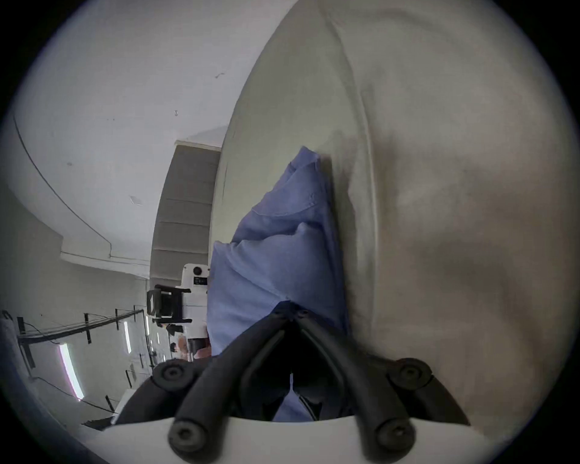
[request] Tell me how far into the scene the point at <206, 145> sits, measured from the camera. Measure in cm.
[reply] Looks like 112.8 centimeters.
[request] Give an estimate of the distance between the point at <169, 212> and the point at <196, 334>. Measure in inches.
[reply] About 34.8 inches.
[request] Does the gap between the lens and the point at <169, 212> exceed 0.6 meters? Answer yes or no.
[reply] yes
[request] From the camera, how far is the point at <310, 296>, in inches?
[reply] I'd estimate 4.1 inches.
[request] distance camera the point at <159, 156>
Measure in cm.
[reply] It's about 110.1 centimeters away.
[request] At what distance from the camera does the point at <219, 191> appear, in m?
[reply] 0.623 meters or so.
